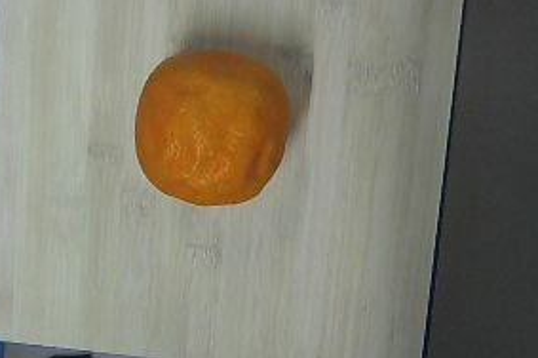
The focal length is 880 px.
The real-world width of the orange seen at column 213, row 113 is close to 2.6 in.
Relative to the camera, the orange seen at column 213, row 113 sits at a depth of 14.7 in.
